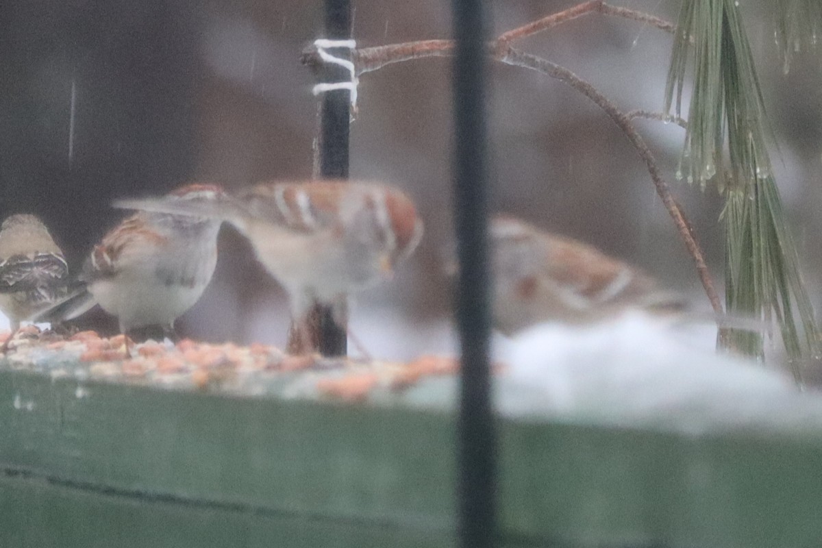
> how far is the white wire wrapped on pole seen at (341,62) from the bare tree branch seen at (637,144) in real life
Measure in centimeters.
14.5 centimeters
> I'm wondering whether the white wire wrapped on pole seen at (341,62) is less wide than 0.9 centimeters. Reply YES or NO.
NO
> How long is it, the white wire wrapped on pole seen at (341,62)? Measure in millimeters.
34 millimeters
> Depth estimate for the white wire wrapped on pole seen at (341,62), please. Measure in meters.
0.574 meters
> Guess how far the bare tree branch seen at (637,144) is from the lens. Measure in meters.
0.608 meters
